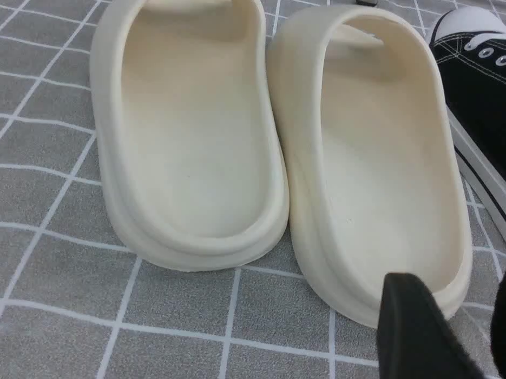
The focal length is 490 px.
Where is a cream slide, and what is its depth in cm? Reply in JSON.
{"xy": [194, 177], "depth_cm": 25.6}
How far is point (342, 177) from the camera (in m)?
0.278
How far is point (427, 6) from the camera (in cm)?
51.7
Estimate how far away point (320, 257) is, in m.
0.232
